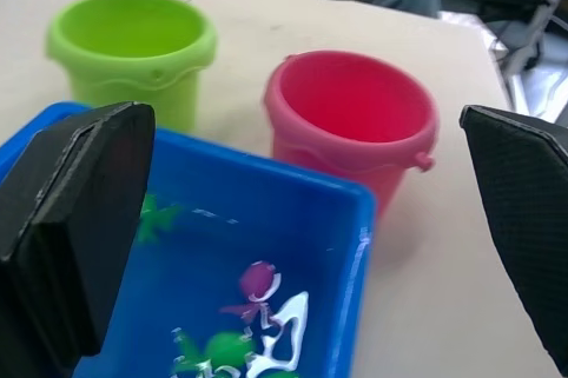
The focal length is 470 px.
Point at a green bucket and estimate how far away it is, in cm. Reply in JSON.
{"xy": [162, 58], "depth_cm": 31.4}
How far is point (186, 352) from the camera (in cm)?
24.1
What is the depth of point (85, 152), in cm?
6.8
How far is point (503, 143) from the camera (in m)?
0.085
